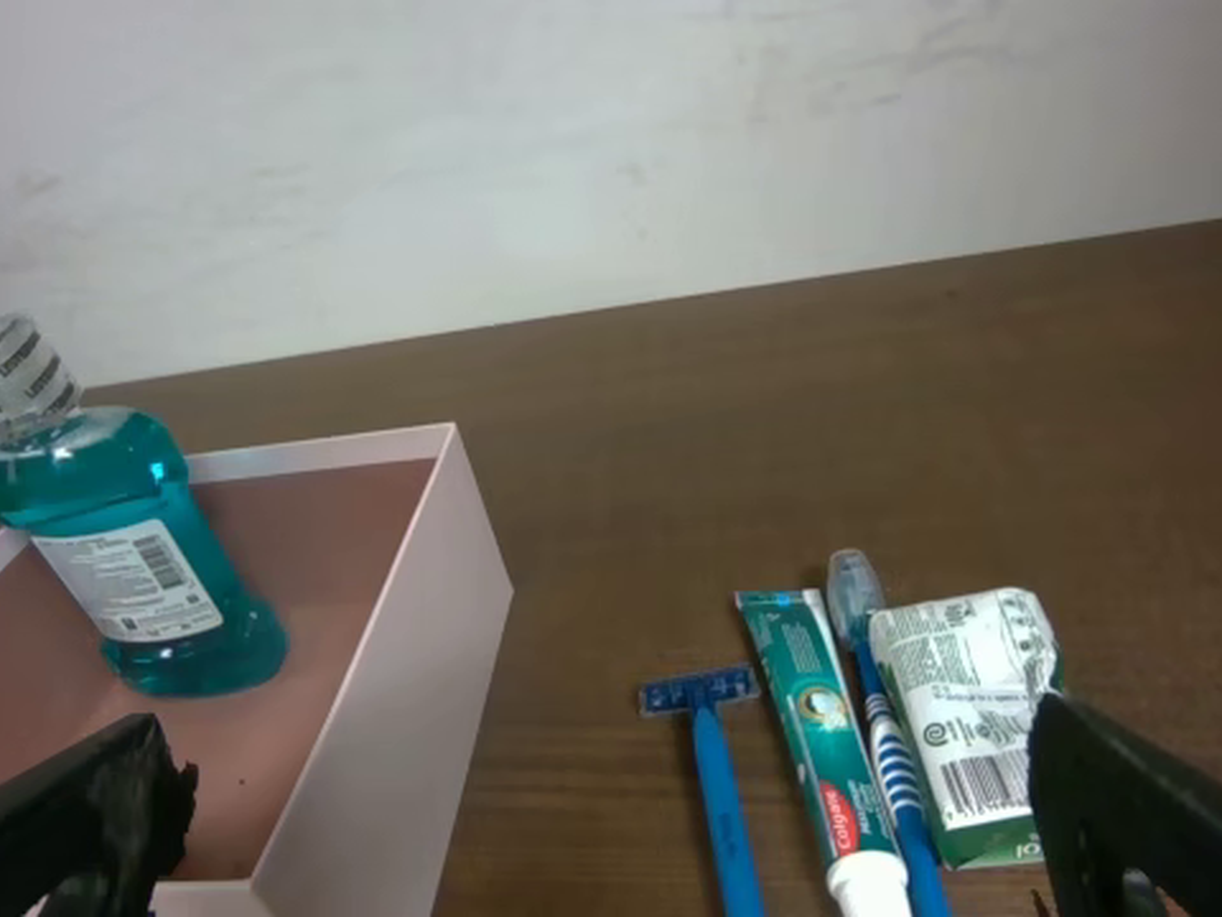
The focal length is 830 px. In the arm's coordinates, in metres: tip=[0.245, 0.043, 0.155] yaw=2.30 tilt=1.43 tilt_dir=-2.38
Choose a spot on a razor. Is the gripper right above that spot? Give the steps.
Razor: at (703, 750)
Going straight down, the gripper lands: below the picture
Error right in the picture ≈ 0.012 m
Error up in the picture ≈ 0.115 m
Picture right, in the arm's axes = (cos(yaw), sin(yaw)) = (cos(2.30), sin(2.30)) = (-0.666, 0.746)
Picture up, in the arm's axes = (-sin(yaw), cos(yaw)) = (-0.746, -0.666)
Move = error right × picture right + error up × picture up = 0.012 × (-0.666, 0.746) + 0.115 × (-0.746, -0.666) = (-0.094, -0.068) m
Goal = tip + move = (0.245, 0.043) + (-0.094, -0.068) = (0.151, -0.025) m
Length of the move = √((-0.094)² + (-0.068)²) = 0.116 m
Lined up (within 0.02 m)? 0.116 ≥ 0.02, so no
